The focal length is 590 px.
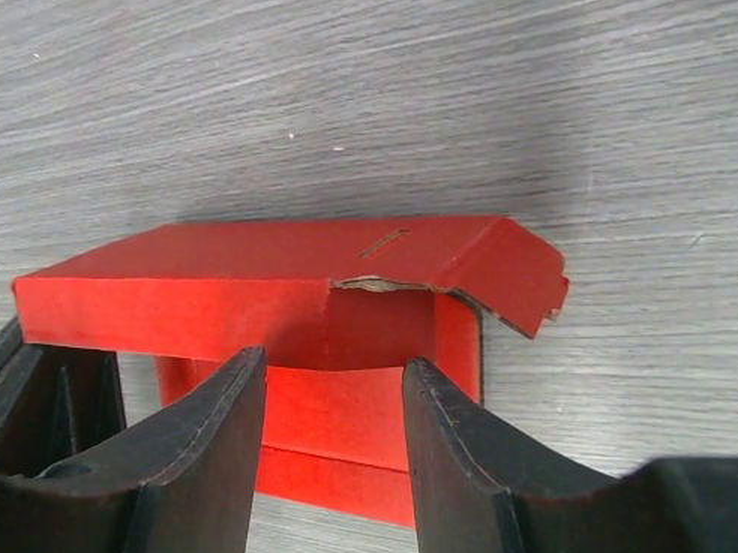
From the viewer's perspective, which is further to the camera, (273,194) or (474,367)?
(273,194)

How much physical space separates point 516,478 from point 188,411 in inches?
2.21

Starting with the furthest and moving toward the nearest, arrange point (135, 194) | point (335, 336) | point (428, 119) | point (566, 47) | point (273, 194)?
point (135, 194), point (273, 194), point (428, 119), point (566, 47), point (335, 336)

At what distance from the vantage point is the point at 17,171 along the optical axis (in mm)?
306

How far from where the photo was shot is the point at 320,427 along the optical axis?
0.22 meters

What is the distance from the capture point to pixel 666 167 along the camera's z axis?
181mm

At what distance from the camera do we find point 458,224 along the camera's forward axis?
7.59 inches

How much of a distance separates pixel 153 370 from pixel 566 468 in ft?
0.84

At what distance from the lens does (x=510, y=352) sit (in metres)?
0.21

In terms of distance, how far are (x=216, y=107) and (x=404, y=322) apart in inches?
5.52

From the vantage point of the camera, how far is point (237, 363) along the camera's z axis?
5.14 inches

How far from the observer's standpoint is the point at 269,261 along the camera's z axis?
0.17 metres

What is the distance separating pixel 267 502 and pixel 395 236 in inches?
6.40

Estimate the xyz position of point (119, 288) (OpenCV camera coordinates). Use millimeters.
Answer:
(-75, 4, 173)

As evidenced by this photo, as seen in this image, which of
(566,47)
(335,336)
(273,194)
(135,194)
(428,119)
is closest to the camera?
(335,336)

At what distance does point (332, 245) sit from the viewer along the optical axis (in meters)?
0.18

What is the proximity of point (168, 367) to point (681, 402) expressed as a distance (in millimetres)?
195

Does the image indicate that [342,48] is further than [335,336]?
Yes

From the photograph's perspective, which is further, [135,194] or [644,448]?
[135,194]

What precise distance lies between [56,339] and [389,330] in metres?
0.12

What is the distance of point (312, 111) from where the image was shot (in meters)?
0.23

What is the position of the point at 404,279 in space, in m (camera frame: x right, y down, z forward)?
(0.008, 0.001, 0.139)

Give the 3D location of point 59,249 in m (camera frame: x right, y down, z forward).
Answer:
(-0.165, -0.014, 0.304)
